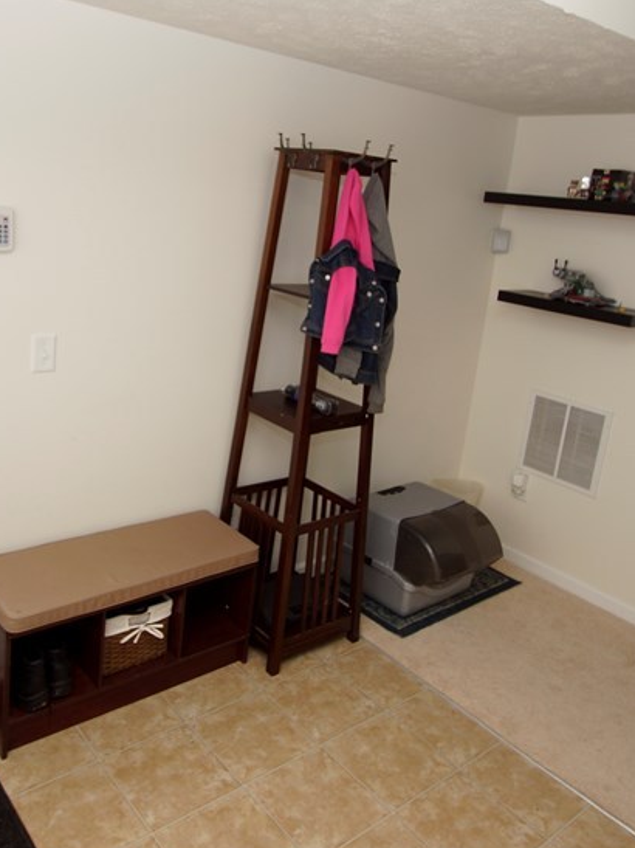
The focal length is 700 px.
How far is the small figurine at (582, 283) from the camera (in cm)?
306.9
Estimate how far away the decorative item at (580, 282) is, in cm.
306.9
